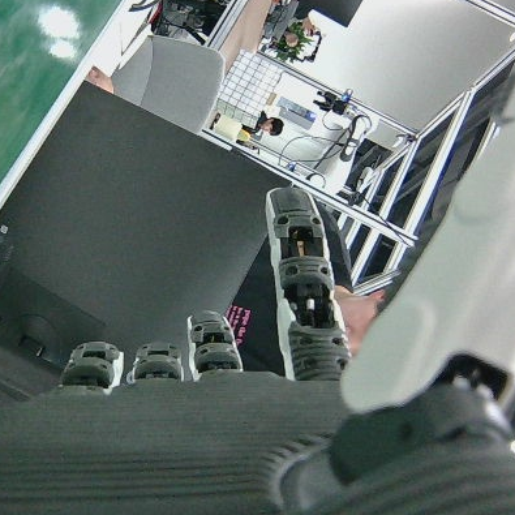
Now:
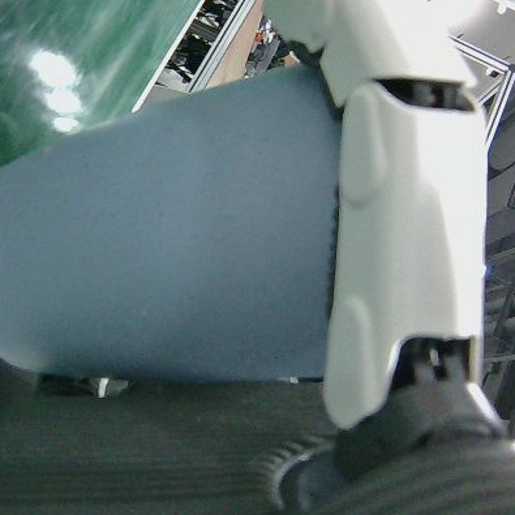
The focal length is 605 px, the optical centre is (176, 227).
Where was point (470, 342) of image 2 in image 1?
on the gripper
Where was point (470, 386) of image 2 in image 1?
on the gripper
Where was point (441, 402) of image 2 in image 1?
on the gripper
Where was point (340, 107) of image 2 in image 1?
on the gripper
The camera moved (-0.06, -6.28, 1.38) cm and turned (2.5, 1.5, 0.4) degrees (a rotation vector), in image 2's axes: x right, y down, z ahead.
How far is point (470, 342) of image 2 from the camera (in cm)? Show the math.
Match in image 1: it moves with the camera, so can't triangulate
Depth ≈ 7.8 cm
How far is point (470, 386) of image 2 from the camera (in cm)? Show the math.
Match in image 1: it moves with the camera, so can't triangulate
Depth ≈ 7.4 cm
